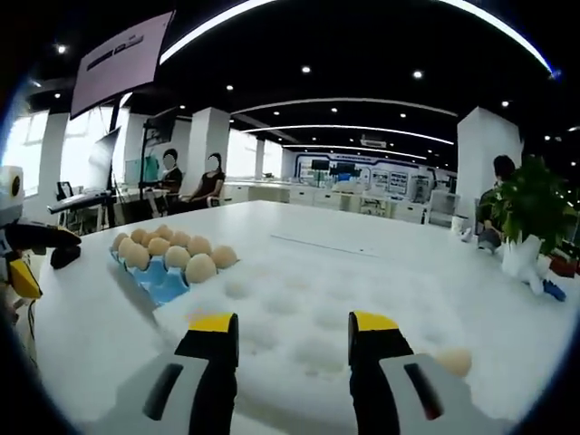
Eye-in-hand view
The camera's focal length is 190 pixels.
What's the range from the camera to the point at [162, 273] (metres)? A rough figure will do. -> 0.2 m.
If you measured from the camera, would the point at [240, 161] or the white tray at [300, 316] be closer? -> The white tray at [300, 316].
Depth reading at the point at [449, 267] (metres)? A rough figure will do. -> 0.3 m.
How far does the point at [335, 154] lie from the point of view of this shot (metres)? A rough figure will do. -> 6.2 m.
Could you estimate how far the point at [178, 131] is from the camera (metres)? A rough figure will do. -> 4.1 m.
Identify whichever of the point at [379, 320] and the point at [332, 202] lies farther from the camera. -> The point at [332, 202].
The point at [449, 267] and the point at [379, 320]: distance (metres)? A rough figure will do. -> 0.4 m.
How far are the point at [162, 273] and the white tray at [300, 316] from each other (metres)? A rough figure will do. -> 0.2 m.
